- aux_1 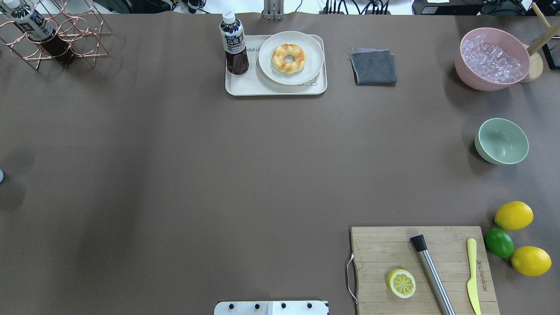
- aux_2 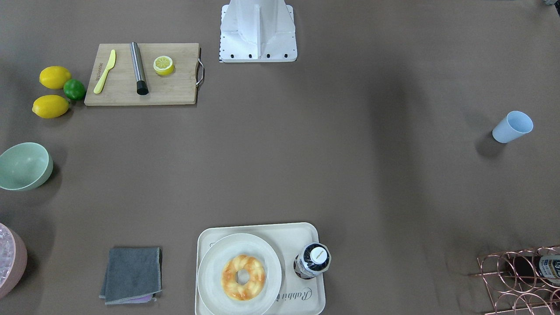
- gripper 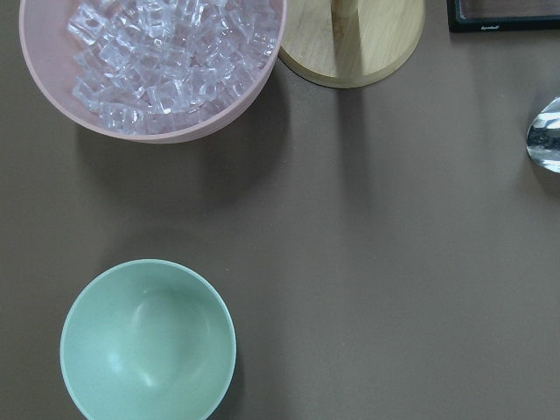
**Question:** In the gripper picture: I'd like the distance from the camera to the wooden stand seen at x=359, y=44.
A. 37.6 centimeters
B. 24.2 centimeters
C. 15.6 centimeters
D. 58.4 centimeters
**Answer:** A

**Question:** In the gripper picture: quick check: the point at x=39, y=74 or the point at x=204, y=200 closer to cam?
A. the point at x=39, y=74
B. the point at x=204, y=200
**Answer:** A

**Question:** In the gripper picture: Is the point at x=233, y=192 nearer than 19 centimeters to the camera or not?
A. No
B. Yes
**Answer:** A

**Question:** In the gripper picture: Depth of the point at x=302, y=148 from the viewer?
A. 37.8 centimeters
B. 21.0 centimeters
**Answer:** A

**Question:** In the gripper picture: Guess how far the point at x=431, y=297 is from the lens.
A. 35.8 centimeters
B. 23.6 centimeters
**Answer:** A

